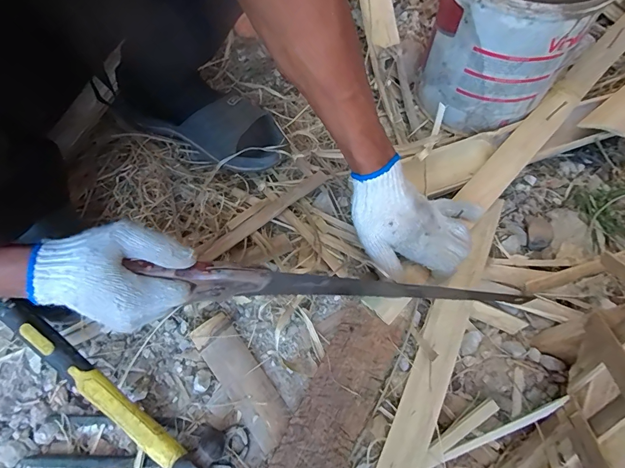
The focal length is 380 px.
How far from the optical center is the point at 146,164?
0.490 m

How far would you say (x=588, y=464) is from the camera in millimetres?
282

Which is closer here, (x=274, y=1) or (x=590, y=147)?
(x=274, y=1)

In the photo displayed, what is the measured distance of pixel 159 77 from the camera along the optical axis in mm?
658

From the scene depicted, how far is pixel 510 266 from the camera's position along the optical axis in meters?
0.461

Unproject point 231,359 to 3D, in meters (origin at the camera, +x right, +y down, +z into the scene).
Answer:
(-0.090, 0.138, 0.411)

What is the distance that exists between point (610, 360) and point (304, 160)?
14.30 inches

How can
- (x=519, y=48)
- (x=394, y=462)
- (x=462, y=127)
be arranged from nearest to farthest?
1. (x=394, y=462)
2. (x=519, y=48)
3. (x=462, y=127)

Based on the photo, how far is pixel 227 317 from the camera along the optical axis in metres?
0.436

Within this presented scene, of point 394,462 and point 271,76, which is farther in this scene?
point 271,76

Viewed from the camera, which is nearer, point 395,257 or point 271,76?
point 395,257

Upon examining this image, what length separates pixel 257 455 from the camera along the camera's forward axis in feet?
1.277

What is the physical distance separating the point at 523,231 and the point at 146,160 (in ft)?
1.637

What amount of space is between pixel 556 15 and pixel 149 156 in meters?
0.489

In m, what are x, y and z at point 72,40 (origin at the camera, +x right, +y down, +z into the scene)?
(-0.401, -0.323, 0.601)

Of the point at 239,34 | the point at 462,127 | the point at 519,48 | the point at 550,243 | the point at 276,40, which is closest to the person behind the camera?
the point at 276,40

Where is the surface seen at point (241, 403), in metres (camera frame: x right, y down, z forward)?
(-0.076, 0.180, 0.400)

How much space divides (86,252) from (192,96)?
44.5cm

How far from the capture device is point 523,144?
18.90 inches

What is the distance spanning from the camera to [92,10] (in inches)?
23.91

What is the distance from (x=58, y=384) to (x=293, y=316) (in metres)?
0.265

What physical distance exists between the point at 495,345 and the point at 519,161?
22.2cm

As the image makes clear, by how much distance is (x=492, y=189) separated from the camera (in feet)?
1.499
